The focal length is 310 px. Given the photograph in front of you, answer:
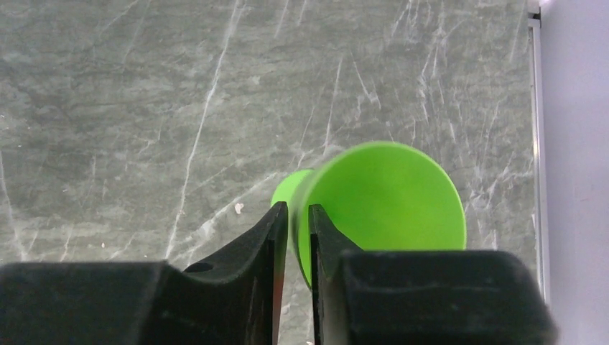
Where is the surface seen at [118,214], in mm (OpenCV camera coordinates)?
(-162, 37, 263)

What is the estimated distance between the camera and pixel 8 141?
0.811 feet

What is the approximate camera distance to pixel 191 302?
40 mm

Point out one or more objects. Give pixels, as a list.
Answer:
- green glass (388, 209)

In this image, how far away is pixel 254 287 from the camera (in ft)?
0.23

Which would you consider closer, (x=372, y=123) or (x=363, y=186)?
(x=363, y=186)

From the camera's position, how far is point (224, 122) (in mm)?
287

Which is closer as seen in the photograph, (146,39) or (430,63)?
(146,39)

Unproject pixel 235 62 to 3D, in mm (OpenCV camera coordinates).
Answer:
(-70, -102, 291)

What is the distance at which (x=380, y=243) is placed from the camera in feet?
0.53

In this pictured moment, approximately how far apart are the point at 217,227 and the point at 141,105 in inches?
4.97

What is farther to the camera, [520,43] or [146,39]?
[520,43]

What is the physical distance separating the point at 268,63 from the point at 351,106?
92mm

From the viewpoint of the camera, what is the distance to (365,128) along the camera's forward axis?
0.32 m

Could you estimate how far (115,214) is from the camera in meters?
0.26

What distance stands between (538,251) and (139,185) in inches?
17.16

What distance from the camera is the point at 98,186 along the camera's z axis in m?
0.26

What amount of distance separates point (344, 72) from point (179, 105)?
0.529 feet
